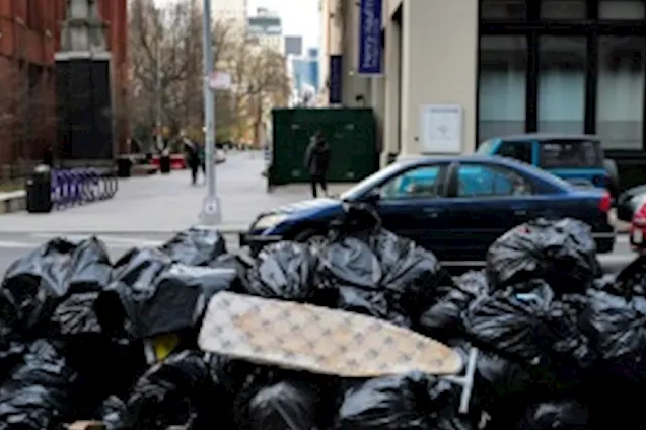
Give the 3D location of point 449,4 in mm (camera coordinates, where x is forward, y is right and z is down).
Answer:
(20834, 2779, -4606)

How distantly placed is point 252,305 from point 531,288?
166 centimetres

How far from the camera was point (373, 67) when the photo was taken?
2793 centimetres

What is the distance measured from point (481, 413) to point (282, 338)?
1.22 m

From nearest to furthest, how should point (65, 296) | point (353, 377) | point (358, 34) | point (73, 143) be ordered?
point (353, 377), point (65, 296), point (358, 34), point (73, 143)

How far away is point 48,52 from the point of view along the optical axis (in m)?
54.1

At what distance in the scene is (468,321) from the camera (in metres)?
5.55

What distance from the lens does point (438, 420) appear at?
188 inches

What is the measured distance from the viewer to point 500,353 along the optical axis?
5385 mm

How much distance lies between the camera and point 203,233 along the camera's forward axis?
7011 millimetres

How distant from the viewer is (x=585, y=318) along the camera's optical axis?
5.43 meters

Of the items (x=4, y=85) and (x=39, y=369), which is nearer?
(x=39, y=369)

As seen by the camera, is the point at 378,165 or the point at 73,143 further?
the point at 73,143

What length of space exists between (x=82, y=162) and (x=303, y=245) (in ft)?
107

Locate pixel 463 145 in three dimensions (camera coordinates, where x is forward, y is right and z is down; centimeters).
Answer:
(2107, 312, -153)

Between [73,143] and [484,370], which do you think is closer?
[484,370]

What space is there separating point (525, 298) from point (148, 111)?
61.0 m

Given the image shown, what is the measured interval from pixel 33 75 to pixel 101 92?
13.4m

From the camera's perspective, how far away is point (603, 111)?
21786 mm

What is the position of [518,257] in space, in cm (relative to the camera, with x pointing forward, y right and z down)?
(588, 121, 26)

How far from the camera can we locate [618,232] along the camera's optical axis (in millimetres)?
17204

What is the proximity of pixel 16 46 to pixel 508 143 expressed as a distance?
1492 inches

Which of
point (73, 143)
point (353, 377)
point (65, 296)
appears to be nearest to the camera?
point (353, 377)
